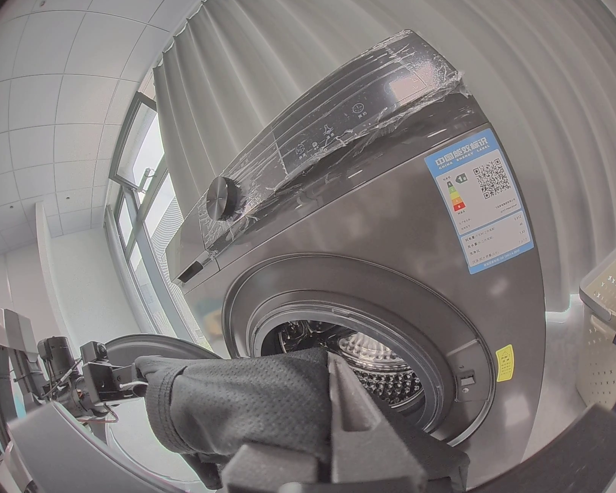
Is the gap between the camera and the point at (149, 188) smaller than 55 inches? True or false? False
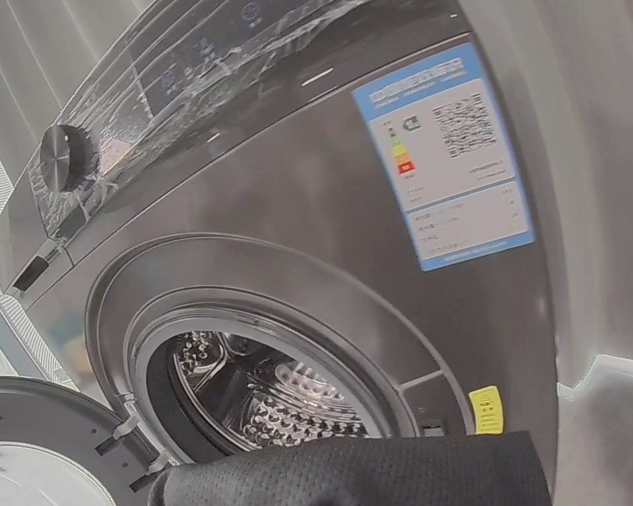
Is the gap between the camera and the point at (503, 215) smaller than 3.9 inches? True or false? False
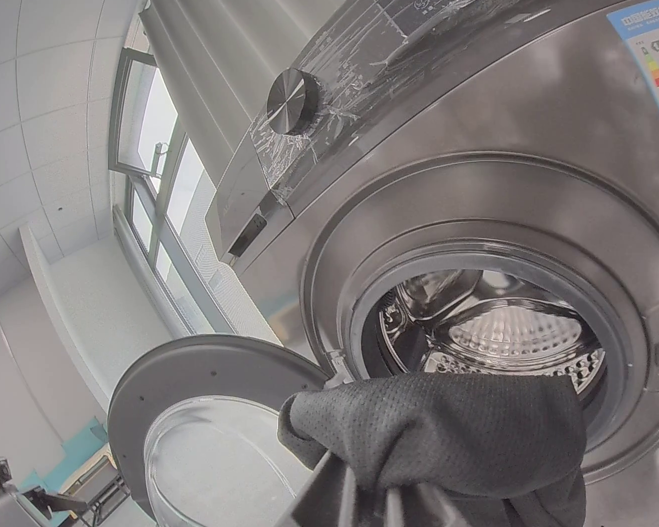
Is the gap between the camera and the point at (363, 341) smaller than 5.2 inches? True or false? False
